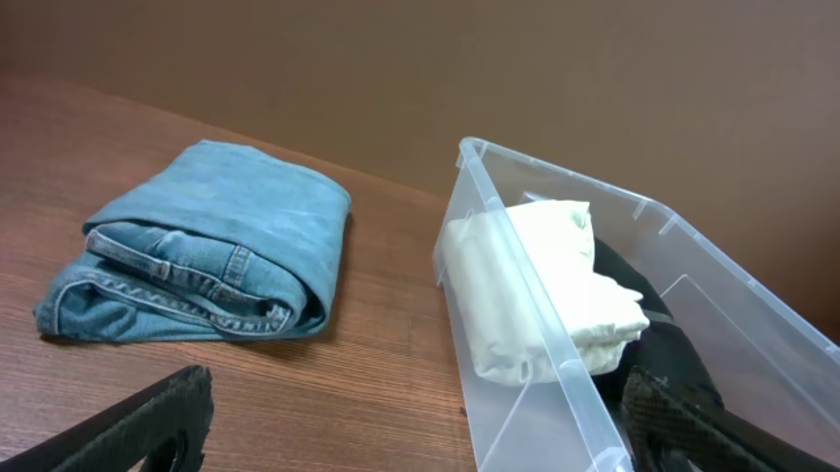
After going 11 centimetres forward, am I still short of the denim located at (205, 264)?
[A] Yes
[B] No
A
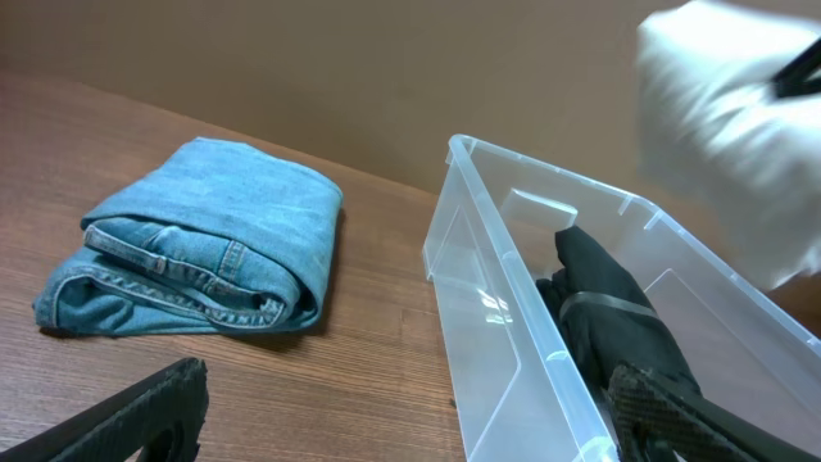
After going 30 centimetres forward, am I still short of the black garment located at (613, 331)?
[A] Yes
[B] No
B
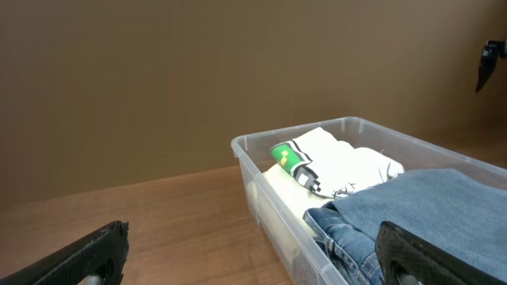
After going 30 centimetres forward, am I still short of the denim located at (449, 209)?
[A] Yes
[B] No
B
